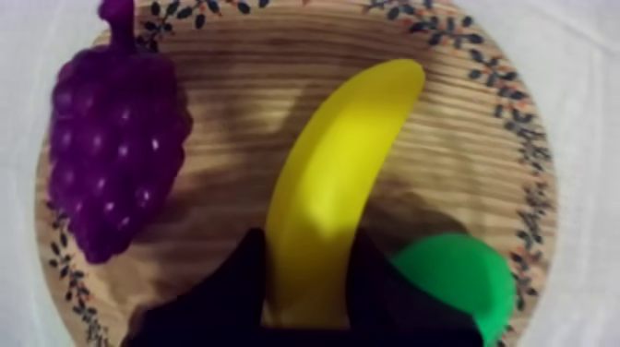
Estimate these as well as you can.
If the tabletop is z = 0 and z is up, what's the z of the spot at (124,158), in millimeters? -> around 44 millimetres
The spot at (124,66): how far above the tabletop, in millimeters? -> around 50 millimetres
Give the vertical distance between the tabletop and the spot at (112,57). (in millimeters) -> around 52 millimetres
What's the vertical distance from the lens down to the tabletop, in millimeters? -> around 174 millimetres
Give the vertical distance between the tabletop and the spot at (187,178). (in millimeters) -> around 0 millimetres
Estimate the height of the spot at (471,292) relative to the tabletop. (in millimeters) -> around 54 millimetres
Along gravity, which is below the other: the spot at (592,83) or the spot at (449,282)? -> the spot at (592,83)
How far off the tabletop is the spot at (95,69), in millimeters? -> around 55 millimetres
